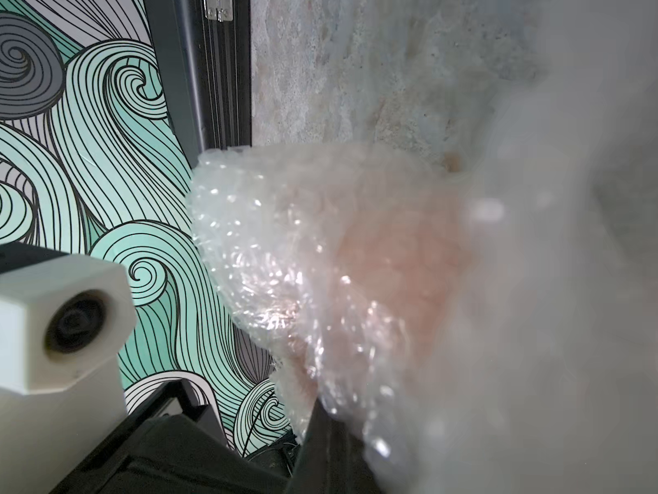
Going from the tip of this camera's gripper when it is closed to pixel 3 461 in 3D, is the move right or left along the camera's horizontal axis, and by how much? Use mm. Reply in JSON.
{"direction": "left", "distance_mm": 99}

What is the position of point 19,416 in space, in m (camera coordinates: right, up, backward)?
(-0.094, -0.048, -0.086)

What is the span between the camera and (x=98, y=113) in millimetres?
448

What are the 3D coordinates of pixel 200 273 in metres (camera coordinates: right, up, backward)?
(-0.260, -0.051, -0.564)

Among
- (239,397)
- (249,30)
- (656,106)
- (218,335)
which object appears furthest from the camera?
(239,397)

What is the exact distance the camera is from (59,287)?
0.078 m

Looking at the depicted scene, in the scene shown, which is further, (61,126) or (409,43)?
(61,126)

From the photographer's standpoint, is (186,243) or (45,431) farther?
(186,243)

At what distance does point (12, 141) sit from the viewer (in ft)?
1.321

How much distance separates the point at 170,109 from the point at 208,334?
40.8 cm

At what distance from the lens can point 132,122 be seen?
47.1 cm

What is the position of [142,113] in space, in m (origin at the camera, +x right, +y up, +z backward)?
(-0.320, 0.213, -0.476)

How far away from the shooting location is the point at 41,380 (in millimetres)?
77

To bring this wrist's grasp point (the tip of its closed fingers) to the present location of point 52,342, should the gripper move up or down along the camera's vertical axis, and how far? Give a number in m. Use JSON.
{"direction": "up", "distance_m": 0.024}

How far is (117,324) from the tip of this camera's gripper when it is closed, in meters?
0.079

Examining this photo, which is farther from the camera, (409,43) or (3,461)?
(409,43)

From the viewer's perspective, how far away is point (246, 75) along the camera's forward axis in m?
0.293

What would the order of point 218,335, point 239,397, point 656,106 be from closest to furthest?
point 656,106 < point 218,335 < point 239,397

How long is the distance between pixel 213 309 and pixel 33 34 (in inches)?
18.92

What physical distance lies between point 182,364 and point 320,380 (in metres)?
0.616

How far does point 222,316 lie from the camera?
1.974 feet

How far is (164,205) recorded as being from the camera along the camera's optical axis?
51.3 centimetres

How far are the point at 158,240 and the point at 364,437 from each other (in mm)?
559

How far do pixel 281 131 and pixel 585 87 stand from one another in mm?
230

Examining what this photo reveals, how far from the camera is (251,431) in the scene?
0.691 metres

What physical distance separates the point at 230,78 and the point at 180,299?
1.367 feet

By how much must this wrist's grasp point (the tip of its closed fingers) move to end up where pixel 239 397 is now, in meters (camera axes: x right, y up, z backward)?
(-0.212, -0.279, -0.560)
